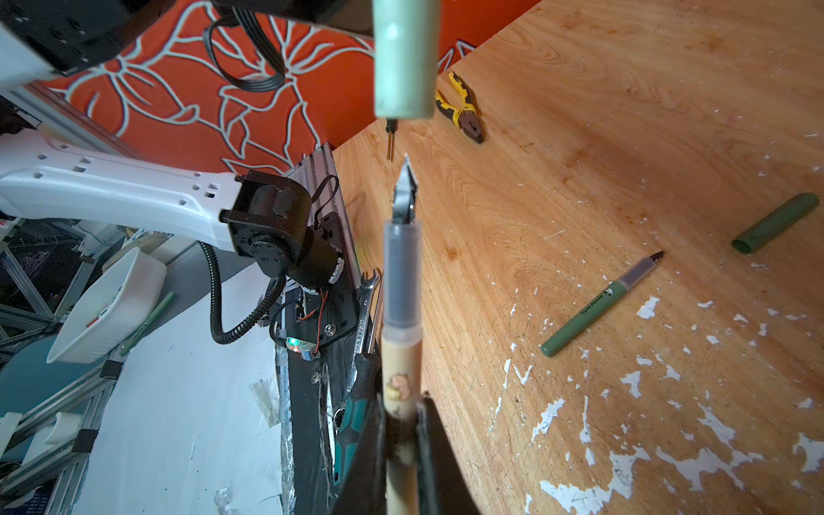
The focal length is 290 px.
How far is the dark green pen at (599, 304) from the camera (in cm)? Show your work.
Physical span ≈ 12.3 cm
Opposite edges: (544, 354), (660, 251)
Span in pixels = √((660 - 544)² + (354 - 251)²) = 155 px
Depth = focal length × physical span / span in pixels = 290 × 12.3 / 155 = 23.0 cm
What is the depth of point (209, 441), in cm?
35.7
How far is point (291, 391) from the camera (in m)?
0.335
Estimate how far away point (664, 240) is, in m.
0.243
